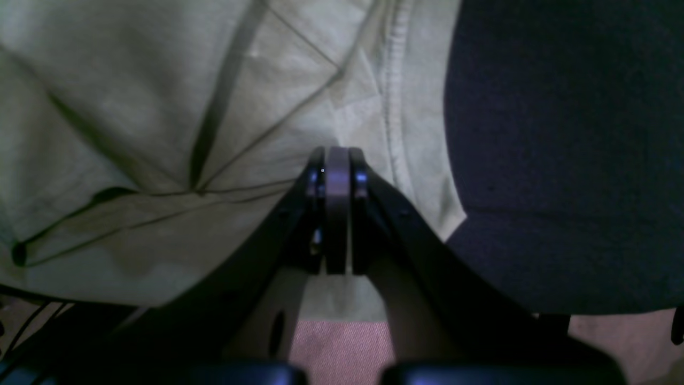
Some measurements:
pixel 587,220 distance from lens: 0.151 meters
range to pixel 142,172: 0.110 meters
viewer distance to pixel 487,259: 0.149 meters
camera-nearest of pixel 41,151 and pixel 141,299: pixel 41,151
